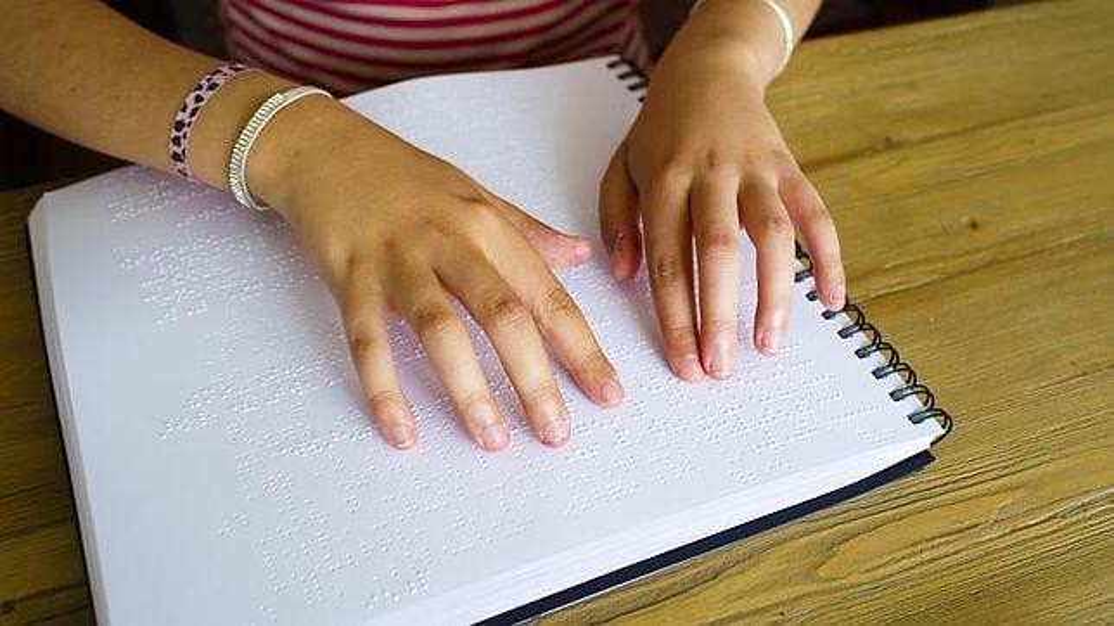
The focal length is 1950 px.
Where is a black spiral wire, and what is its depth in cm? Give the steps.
Position in the image: (850, 308)
Edges: (614, 59), (947, 433)
Apparent span = sqrt((947 - 614)^2 + (433 - 59)^2) = 501 px
Real span ≈ 23.4 cm
Depth = focal length * real span / apparent span = 1950 * 23.4 / 501 = 91.1 cm
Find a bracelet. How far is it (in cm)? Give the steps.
Position in the image: (255, 134)
Edges: (230, 189), (294, 87)
Apparent span = sqrt((294 - 230)^2 + (189 - 87)^2) = 120 px
Real span ≈ 5.9 cm
Depth = focal length * real span / apparent span = 1950 * 5.9 / 120 = 95.9 cm
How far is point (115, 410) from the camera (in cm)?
86.2
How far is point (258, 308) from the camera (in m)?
0.91
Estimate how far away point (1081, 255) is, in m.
0.99
